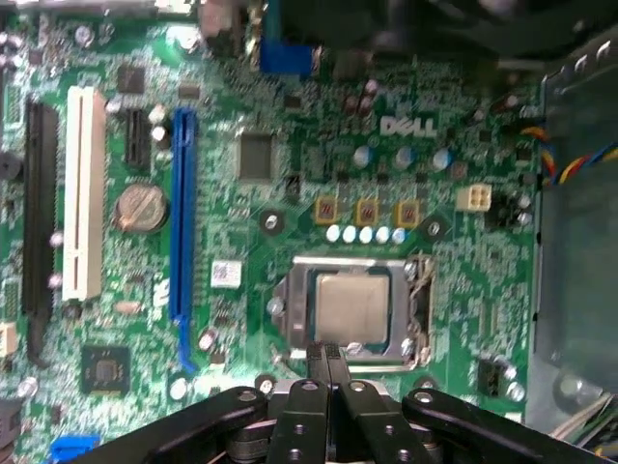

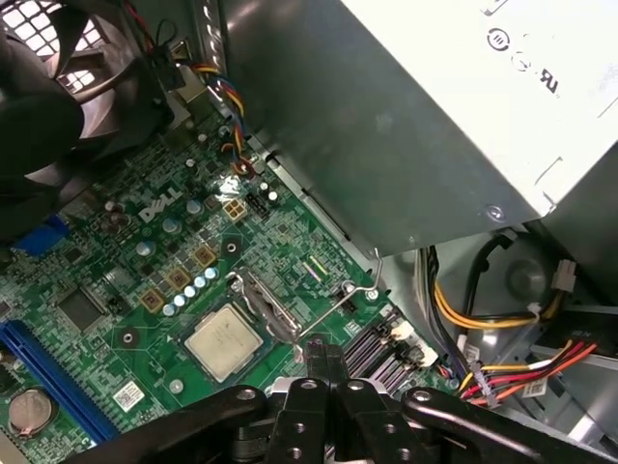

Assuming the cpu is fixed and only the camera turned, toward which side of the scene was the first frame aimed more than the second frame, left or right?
Left.
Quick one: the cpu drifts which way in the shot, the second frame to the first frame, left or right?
Right.
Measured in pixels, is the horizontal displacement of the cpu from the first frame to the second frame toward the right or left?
Left.
